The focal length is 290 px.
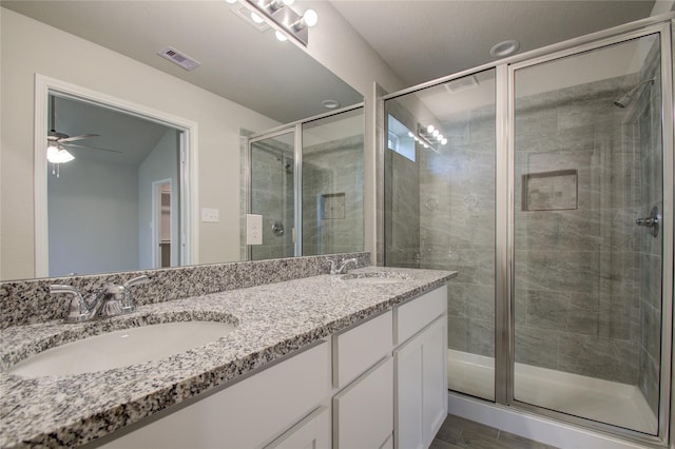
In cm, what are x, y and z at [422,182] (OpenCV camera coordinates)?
(75, -37, 258)

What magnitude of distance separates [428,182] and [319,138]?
50.9 inches

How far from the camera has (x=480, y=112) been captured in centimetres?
228

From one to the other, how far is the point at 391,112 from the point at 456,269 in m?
1.39

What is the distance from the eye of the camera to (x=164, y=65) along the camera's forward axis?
0.94 m

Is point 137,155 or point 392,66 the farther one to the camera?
point 392,66

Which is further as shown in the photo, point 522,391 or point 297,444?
point 522,391

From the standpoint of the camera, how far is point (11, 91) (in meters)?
0.66

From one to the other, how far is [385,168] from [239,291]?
4.93 feet

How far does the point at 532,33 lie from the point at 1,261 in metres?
2.78

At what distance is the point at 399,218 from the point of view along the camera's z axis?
7.79 feet

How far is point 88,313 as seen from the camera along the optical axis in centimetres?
70

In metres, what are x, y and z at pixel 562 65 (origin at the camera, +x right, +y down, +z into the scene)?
(1.46, -1.03, 1.91)

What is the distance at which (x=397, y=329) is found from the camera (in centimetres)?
104

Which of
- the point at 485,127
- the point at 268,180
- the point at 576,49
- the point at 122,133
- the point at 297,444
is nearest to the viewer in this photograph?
the point at 297,444

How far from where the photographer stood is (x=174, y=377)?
1.36 feet

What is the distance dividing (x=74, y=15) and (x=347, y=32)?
1.51 meters

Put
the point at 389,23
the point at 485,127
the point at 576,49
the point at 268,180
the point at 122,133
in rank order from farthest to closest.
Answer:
the point at 485,127 → the point at 389,23 → the point at 576,49 → the point at 268,180 → the point at 122,133

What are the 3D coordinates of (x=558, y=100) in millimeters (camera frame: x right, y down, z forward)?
(1604, -900, 2135)

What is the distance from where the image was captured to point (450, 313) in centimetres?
250

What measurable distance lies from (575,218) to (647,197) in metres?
0.47

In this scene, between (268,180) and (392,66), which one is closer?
(268,180)

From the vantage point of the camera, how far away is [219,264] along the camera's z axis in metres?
1.07
